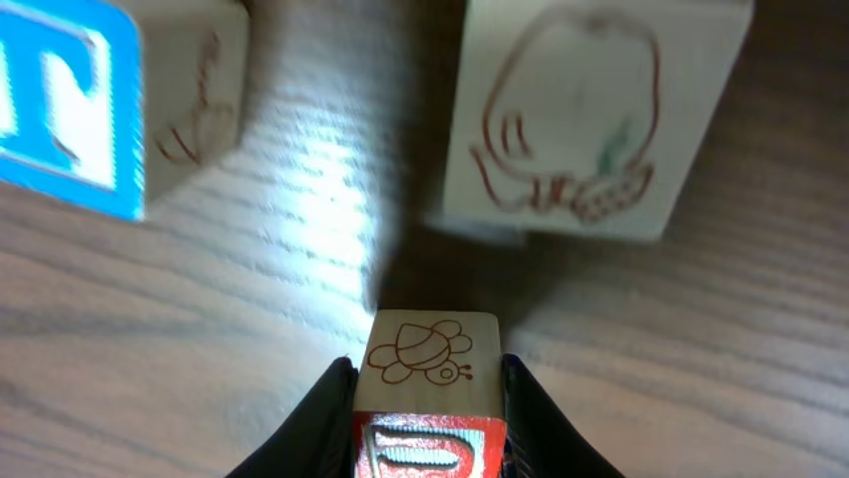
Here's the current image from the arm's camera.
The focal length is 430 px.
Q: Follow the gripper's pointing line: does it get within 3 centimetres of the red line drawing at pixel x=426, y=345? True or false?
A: True
